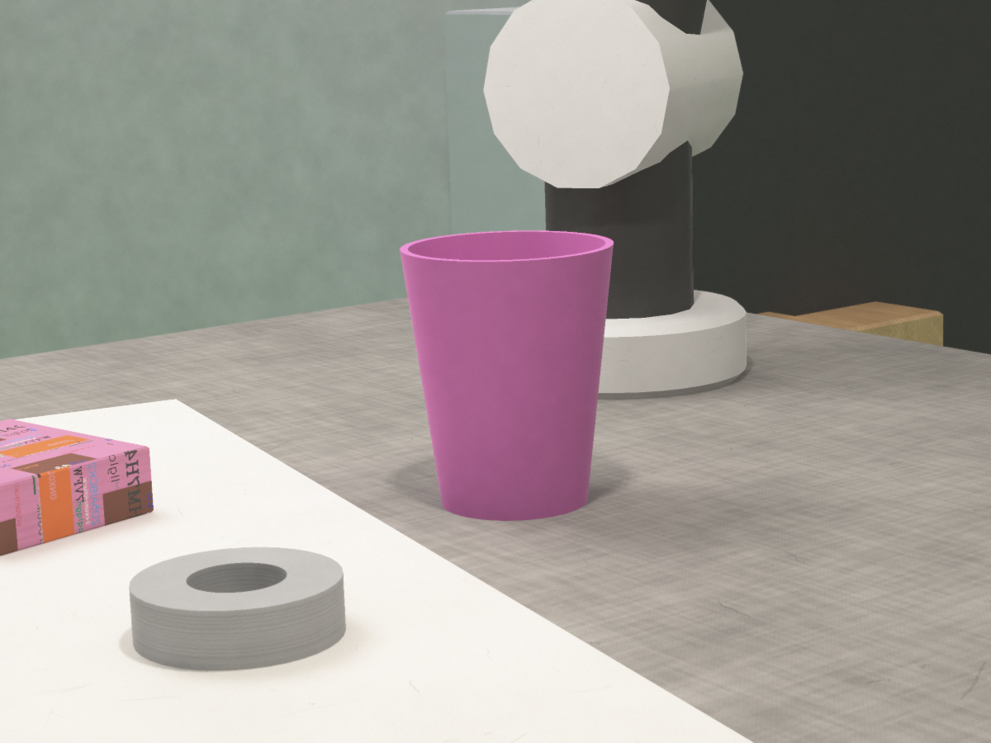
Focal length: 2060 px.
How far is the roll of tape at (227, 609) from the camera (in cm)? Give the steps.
True span ≈ 6.6 cm
Endpoints: (130, 616), (344, 601)
Span in the image = √((344 - 130)² + (616 - 601)²) = 215 px
Distance = focal length · true span / span in the image = 2060 · 6.6 / 215 = 63.2 cm
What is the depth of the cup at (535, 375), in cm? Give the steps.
True span ≈ 6.8 cm
Endpoints: (420, 375), (599, 375)
Span in the image = 599 - 420 = 179 px
Distance = focal length · true span / span in the image = 2060 · 6.8 / 179 = 78.3 cm
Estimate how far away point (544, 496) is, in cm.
78.0
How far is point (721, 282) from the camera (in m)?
2.44
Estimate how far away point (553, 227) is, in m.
1.01
